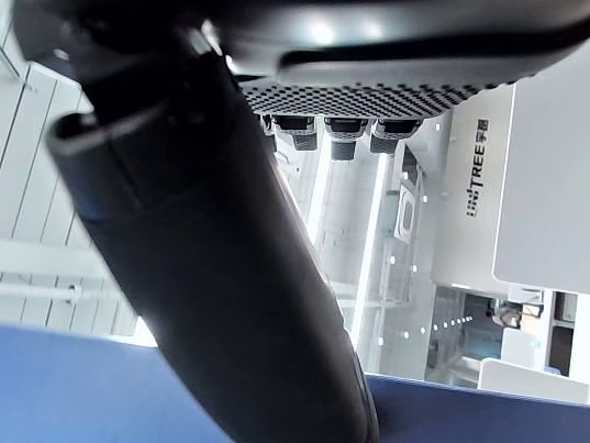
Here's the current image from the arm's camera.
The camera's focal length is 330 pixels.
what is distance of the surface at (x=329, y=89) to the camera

0.07 m

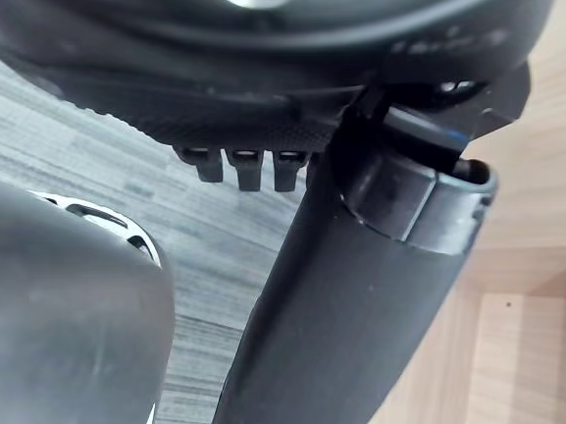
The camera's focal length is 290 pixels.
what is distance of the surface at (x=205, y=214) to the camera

0.62 m

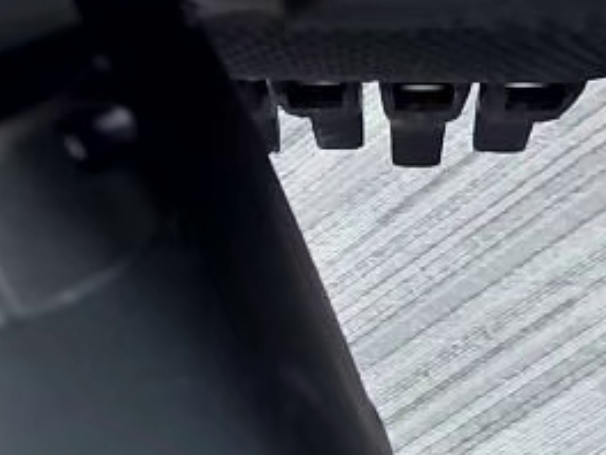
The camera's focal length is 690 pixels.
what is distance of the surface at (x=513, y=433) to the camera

0.57 m

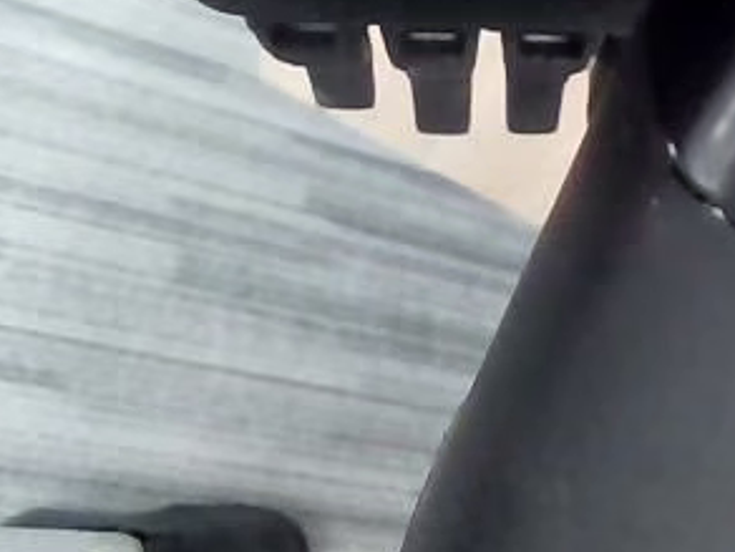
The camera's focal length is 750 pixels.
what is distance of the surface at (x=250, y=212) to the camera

0.64 m

